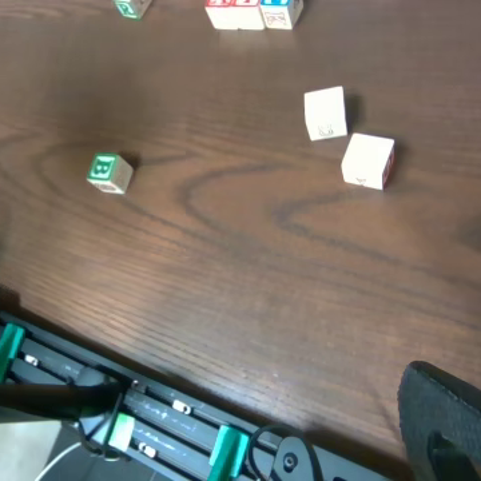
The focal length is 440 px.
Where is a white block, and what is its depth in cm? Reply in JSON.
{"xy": [324, 100], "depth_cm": 34.9}
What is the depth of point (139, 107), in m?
0.48
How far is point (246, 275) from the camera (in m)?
0.36
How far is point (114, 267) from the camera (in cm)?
42.1
